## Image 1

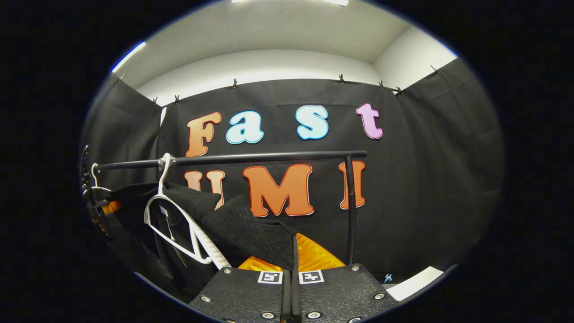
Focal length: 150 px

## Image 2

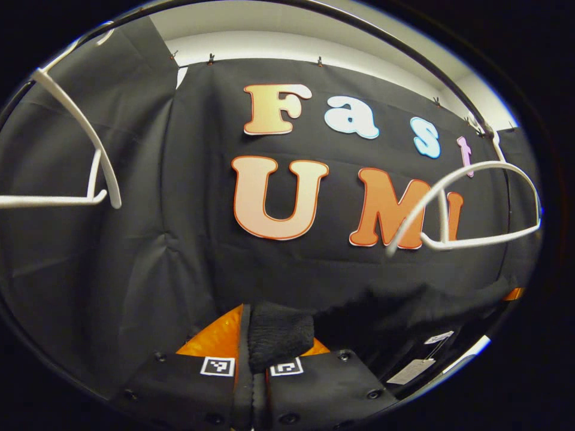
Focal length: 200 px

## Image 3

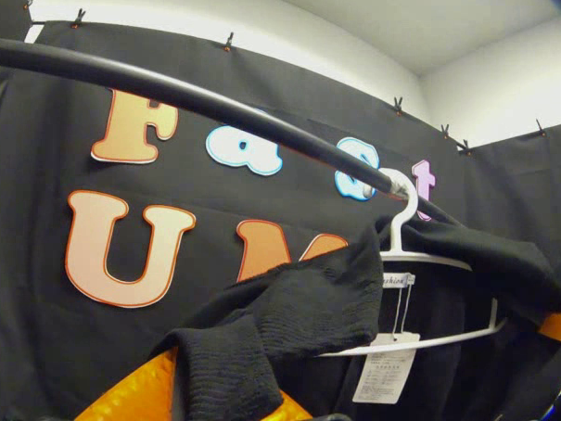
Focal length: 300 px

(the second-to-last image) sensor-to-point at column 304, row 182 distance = 61.8 centimetres
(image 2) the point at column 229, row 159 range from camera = 63.5 centimetres
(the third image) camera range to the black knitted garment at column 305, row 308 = 14.7 centimetres
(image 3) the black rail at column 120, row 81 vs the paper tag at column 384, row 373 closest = the black rail
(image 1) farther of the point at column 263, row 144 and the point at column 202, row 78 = the point at column 202, row 78
